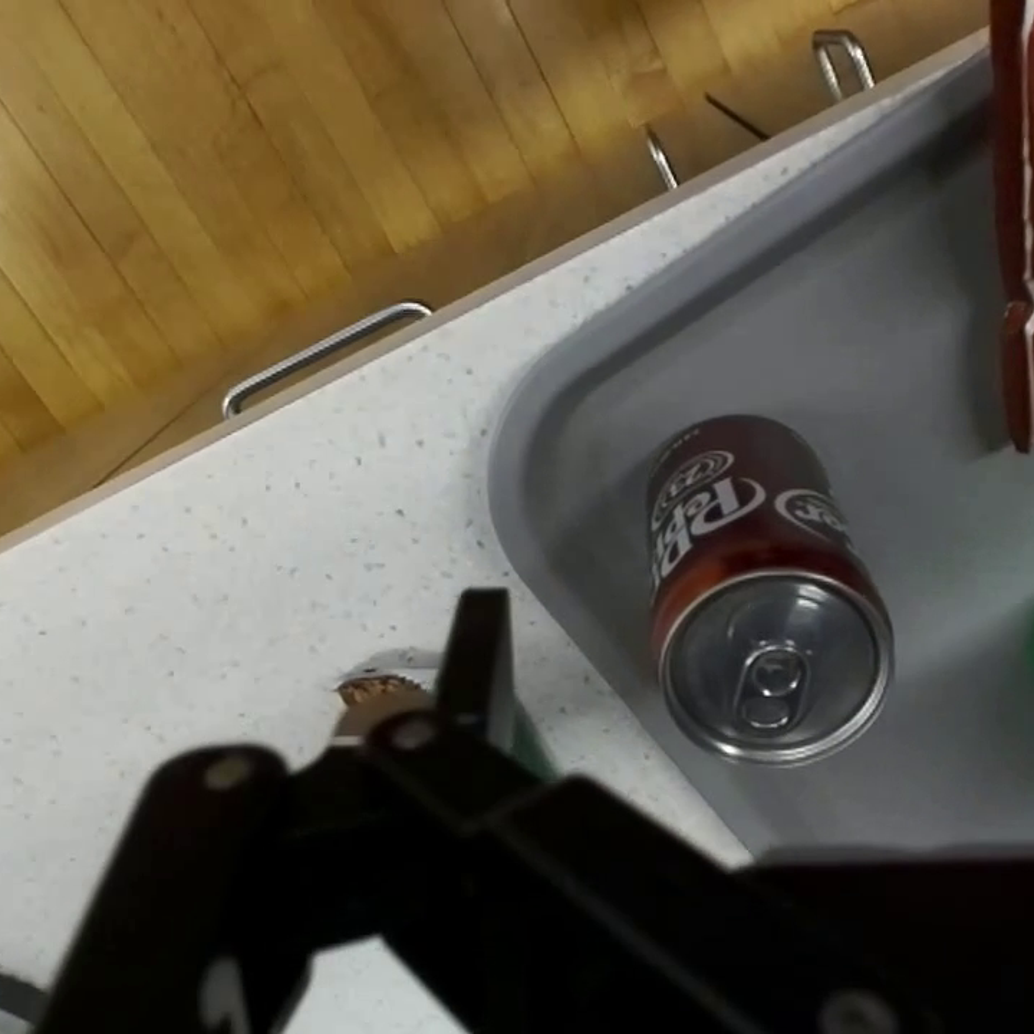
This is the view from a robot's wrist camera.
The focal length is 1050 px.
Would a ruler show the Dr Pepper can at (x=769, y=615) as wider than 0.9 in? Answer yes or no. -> yes
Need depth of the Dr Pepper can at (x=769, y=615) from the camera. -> Close to 9.4 in.
